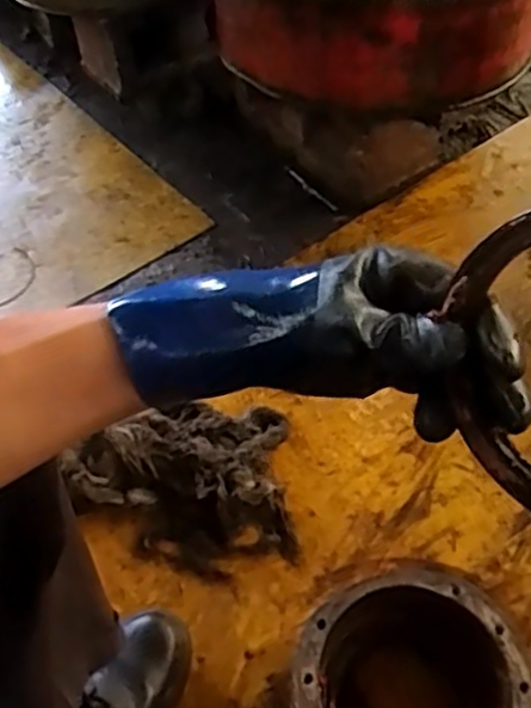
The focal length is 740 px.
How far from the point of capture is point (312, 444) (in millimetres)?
968

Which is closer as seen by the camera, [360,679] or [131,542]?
[360,679]

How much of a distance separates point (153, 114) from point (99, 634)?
3.283 ft

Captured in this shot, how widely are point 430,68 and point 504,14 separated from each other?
0.12m

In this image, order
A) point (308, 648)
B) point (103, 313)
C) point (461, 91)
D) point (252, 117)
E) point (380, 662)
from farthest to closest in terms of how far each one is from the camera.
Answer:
point (252, 117), point (461, 91), point (380, 662), point (308, 648), point (103, 313)

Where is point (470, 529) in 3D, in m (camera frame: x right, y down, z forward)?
(0.243, 0.206, 0.900)

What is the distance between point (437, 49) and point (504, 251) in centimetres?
77.7

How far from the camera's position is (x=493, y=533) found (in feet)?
2.93

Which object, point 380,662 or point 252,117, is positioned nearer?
point 380,662

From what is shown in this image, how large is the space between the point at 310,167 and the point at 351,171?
0.323ft

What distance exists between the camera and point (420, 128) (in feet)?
3.97

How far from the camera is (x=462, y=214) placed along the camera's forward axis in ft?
4.03

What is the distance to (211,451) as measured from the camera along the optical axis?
90.8 cm

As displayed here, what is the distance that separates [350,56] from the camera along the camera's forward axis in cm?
101.1

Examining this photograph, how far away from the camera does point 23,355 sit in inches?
15.11

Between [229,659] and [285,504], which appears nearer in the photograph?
[229,659]

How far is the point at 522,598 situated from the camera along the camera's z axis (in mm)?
855

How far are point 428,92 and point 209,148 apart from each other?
427 millimetres

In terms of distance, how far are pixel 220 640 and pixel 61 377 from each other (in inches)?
21.14

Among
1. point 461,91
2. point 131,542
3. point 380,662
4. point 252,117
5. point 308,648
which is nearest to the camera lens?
point 308,648

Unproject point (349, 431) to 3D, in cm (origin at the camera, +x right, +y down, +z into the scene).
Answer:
(10.8, 9.9, 96.8)

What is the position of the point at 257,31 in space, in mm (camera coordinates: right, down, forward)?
(-12, -480, 1070)

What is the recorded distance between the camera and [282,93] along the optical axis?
1.13 m
